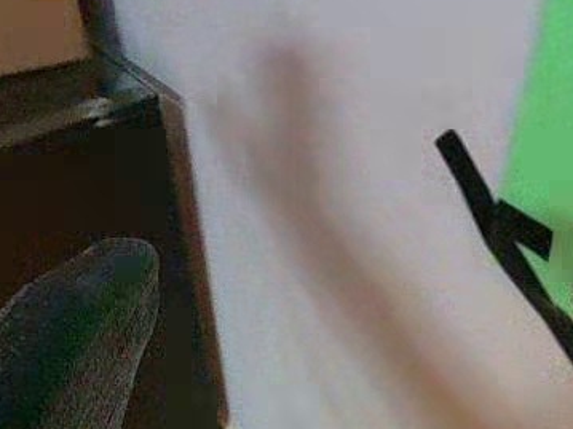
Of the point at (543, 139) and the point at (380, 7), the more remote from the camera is the point at (380, 7).
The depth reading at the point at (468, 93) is 26.1 cm.
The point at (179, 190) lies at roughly 59.6 cm from the camera.
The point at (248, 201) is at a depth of 52.3 cm.
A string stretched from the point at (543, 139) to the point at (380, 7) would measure 10.0 cm.
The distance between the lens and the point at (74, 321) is 7.3 cm.
